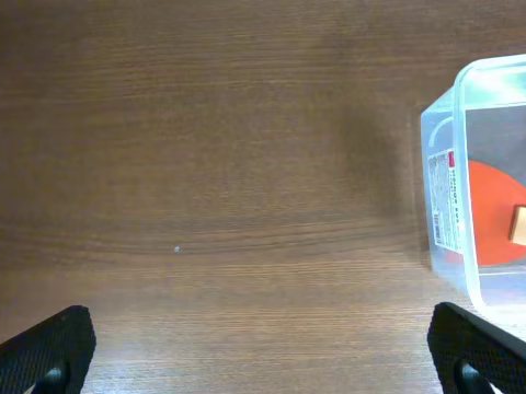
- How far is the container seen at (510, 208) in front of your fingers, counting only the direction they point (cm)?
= 22.1
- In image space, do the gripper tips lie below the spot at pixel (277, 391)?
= no
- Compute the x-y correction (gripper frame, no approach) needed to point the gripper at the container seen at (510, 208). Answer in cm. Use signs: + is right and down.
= [22.9, 8.1]
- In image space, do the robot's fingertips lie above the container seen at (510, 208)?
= no
